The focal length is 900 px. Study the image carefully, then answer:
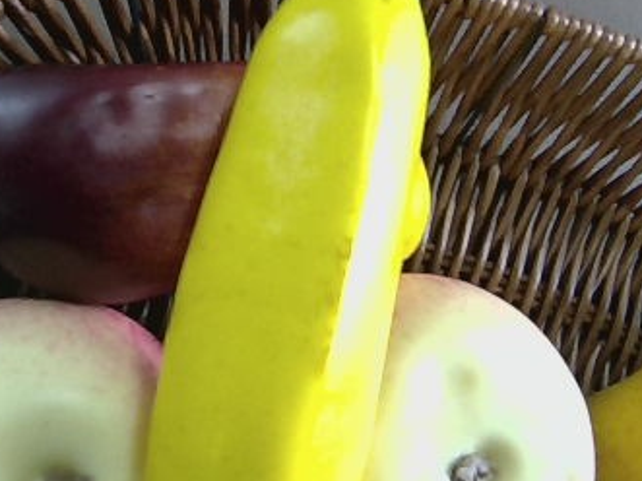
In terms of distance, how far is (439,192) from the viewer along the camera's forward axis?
0.268 meters

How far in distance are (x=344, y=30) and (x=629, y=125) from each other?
0.379ft

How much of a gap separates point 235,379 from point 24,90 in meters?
0.089

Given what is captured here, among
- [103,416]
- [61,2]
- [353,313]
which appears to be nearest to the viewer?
[353,313]

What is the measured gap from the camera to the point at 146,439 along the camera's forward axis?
187mm

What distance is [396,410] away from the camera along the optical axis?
19.6 cm

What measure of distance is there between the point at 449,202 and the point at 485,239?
1.5 cm

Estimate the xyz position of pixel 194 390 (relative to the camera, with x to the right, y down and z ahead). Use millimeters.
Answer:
(-24, 28, 169)

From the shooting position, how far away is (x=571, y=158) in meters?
0.265

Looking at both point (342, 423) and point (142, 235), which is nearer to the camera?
point (342, 423)

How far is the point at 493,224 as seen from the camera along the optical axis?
27.1 cm

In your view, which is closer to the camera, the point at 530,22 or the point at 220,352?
the point at 220,352

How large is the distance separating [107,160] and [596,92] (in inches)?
5.22

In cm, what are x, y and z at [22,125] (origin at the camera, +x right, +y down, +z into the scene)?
(-6.9, -2.6, 20.0)

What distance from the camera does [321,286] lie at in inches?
6.41

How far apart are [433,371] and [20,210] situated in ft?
0.327

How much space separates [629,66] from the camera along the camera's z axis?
0.240 metres

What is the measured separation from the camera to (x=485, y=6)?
0.229 m

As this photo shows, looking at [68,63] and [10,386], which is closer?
[10,386]

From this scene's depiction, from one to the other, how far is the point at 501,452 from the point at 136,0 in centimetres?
13.9

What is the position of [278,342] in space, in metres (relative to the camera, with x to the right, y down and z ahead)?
(-0.008, 0.018, 0.163)

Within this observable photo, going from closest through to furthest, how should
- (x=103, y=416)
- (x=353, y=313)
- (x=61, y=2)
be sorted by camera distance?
(x=353, y=313), (x=103, y=416), (x=61, y=2)

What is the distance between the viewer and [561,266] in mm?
275
